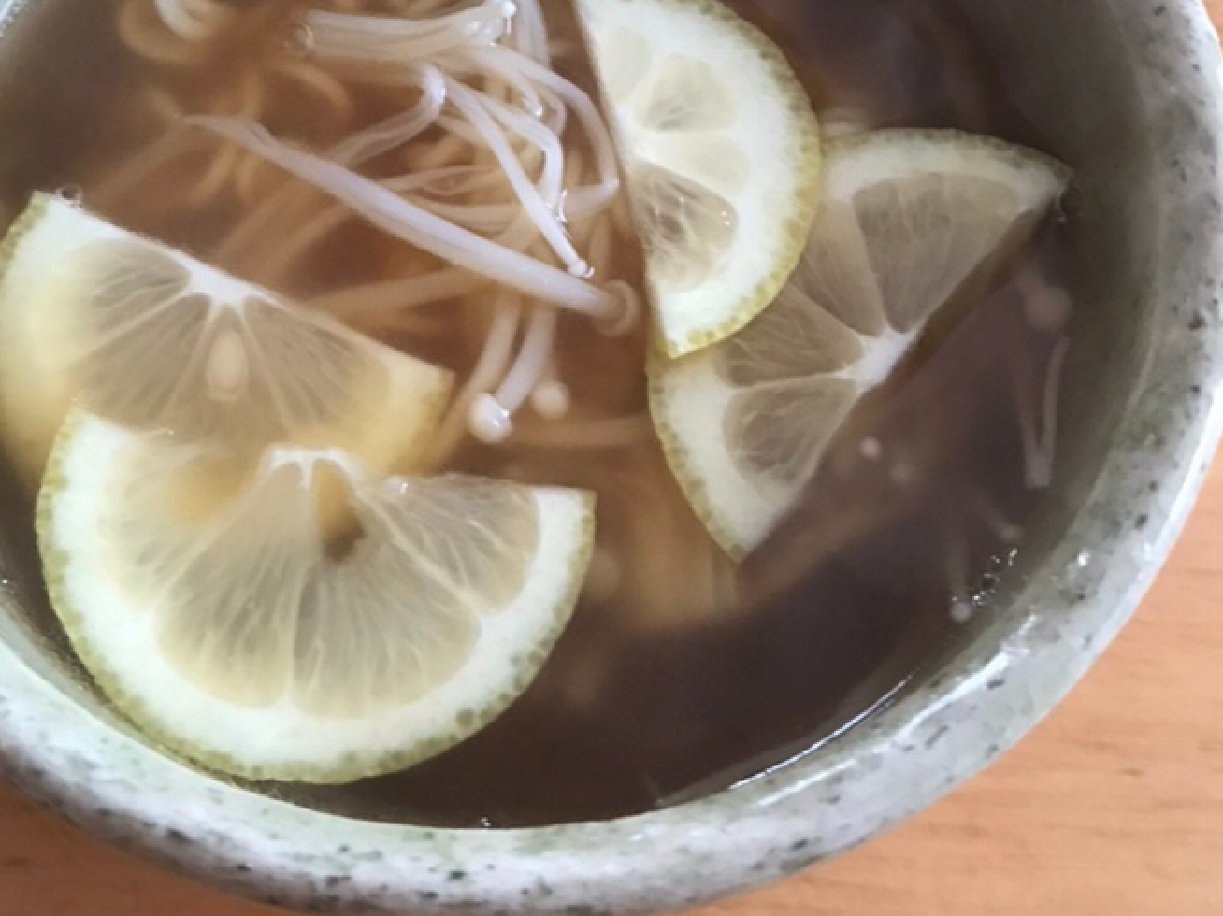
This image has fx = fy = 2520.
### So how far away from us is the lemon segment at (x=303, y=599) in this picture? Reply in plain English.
Depth: 25.2 centimeters.

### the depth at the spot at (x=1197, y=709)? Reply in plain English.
Its depth is about 26.2 centimeters.

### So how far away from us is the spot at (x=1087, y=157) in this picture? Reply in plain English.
Estimated at 26.5 centimeters.

